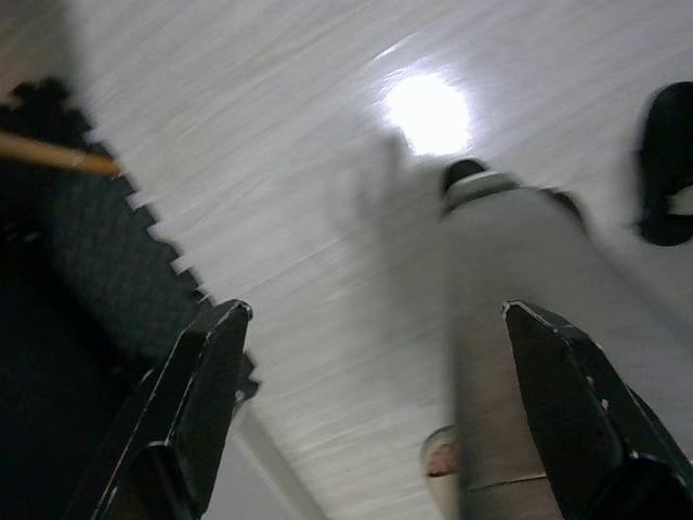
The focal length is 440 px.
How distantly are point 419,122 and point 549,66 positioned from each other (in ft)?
0.56

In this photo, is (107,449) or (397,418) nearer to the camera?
(107,449)

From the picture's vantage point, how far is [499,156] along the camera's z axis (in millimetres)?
572

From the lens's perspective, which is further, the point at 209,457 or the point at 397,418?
the point at 397,418

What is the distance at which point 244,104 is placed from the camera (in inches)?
23.56

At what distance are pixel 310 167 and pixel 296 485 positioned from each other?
1.744ft

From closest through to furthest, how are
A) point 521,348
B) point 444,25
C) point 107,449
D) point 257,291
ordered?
point 107,449, point 521,348, point 444,25, point 257,291

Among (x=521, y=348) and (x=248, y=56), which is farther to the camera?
(x=248, y=56)

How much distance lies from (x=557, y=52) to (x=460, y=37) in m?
0.12

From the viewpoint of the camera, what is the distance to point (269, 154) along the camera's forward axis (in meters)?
0.61

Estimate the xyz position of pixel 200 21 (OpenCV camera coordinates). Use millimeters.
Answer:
(-197, -315, 581)

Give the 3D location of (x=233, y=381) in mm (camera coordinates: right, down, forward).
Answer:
(-25, 26, 94)

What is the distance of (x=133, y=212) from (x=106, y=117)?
5.49 inches

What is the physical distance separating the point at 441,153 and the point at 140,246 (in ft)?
1.50

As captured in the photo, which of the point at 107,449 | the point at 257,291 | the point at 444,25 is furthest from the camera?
the point at 257,291

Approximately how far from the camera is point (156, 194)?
2.131ft

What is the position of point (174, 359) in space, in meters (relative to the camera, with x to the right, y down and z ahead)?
(-0.032, 0.018, 0.079)

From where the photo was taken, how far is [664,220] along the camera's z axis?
21.86 inches

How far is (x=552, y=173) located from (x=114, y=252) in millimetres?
638

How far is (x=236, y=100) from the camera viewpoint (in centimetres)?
59.8

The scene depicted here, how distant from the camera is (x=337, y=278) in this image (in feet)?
2.13

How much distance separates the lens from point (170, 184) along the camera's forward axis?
64.2 centimetres

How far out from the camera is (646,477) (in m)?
0.07
